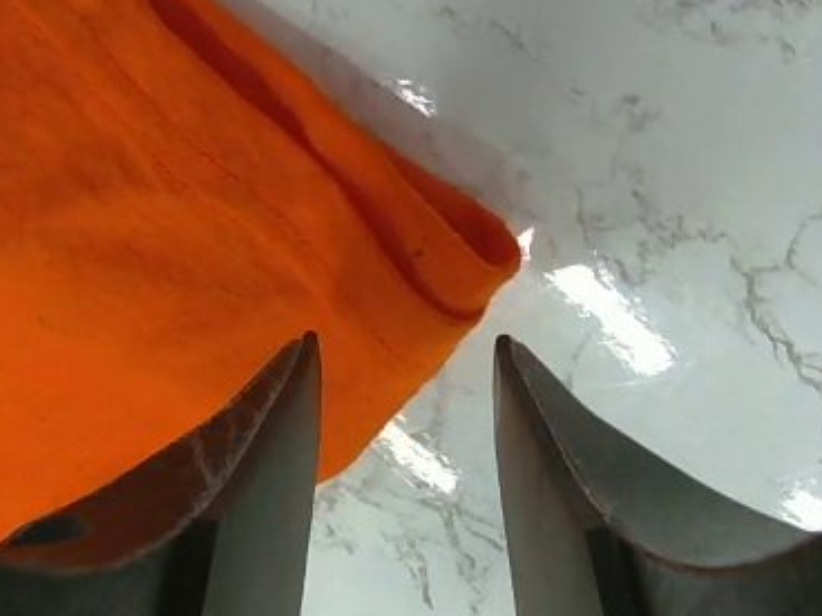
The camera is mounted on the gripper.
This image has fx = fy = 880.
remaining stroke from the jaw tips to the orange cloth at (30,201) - 36 millimeters.
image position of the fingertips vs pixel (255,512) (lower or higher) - Higher.
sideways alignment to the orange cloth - Left: 74 millimeters.
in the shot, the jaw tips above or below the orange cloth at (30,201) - Below.
